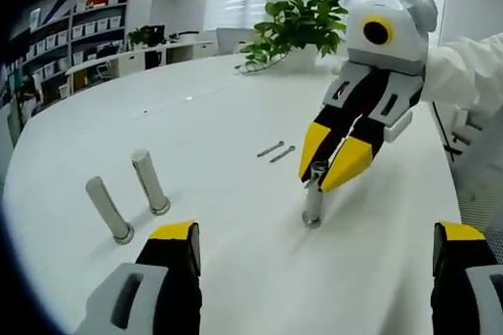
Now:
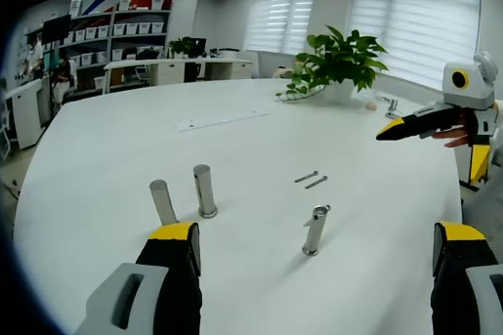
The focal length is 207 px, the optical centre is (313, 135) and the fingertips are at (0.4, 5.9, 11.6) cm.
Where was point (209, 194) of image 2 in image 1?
[156, 186]
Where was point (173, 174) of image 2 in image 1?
[124, 168]
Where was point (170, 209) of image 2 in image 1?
[113, 211]
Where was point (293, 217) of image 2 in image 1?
[261, 196]
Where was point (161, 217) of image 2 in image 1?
[106, 220]
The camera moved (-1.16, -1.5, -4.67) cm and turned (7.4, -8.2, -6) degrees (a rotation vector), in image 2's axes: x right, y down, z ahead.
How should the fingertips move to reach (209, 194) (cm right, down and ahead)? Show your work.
In image 1: (156, 186)
Lens distortion: too large to triangulate
Depth: about 20.8 cm
Right of the camera: about -11.8 cm
Down from the camera: about 6.7 cm
From the fingertips = (right, down, depth) - fingertips = (-11.8, 6.7, 20.8) - (0.4, 5.9, 11.6) = (-12.2, 0.8, 9.2) cm
If I closed now, would that point be between the fingertips? no
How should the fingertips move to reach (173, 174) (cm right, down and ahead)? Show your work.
In image 1: (124, 168)
Lens distortion: too large to triangulate
Depth: about 26.6 cm
Right of the camera: about -21.9 cm
Down from the camera: about 6.0 cm
From the fingertips = (right, down, depth) - fingertips = (-21.9, 6.0, 26.6) - (0.4, 5.9, 11.6) = (-22.3, 0.1, 15.0) cm
If I closed now, would that point be between the fingertips? no
